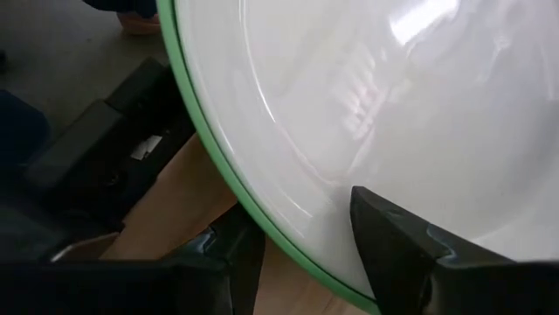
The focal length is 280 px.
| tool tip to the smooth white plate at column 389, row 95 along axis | 3 cm |
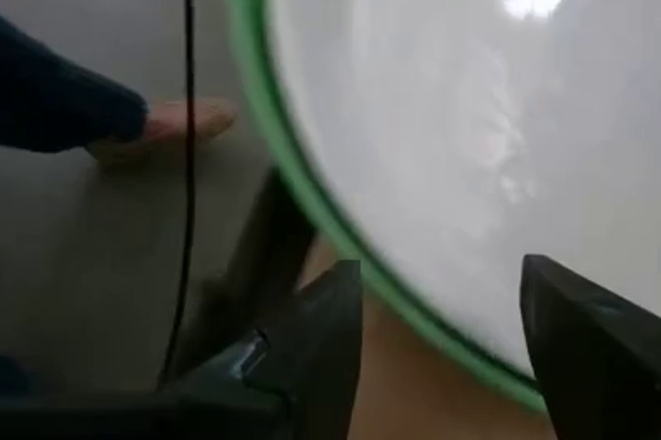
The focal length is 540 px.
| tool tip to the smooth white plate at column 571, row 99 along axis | 8 cm |
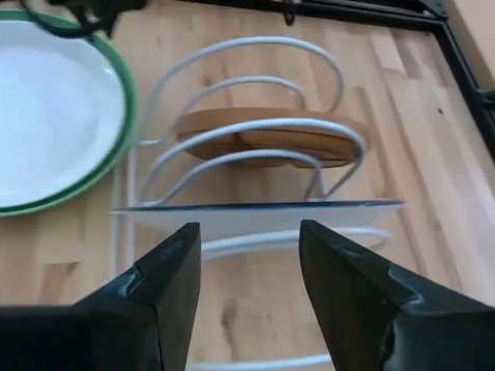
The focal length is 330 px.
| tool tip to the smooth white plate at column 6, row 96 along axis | 28 cm |
